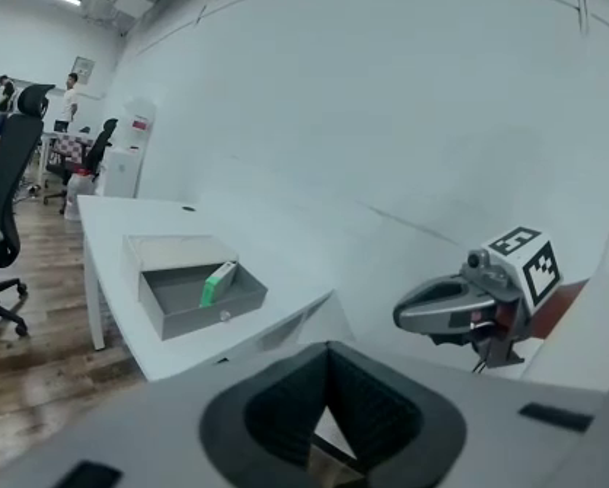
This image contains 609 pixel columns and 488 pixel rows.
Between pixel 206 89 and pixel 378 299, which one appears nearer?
pixel 378 299

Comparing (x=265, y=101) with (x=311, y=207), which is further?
(x=265, y=101)

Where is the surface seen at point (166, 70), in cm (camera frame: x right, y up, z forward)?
(-127.3, 153.8, 150.1)

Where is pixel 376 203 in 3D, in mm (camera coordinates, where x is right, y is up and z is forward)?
(226, 129, 659)

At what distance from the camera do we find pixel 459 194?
20.83 inches

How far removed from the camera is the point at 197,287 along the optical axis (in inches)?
18.73

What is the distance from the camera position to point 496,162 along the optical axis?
0.465 metres

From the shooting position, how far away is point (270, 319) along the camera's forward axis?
1.564ft

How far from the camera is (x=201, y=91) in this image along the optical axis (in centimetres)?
115.8

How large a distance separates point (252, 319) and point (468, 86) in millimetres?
885

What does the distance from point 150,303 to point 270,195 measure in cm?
63.9

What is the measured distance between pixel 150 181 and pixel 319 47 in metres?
1.533

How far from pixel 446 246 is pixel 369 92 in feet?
1.875

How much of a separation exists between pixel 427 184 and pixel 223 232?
0.774m

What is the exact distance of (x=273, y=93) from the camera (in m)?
0.856

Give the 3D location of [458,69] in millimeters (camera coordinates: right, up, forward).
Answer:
(475, 556, 481)

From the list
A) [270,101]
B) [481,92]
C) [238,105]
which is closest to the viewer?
[481,92]

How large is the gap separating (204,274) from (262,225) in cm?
44.2

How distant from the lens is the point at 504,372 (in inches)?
18.15

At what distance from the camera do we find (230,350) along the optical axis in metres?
0.362

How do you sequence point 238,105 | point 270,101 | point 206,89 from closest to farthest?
1. point 270,101
2. point 238,105
3. point 206,89

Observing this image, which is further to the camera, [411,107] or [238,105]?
[238,105]

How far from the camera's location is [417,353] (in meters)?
0.609
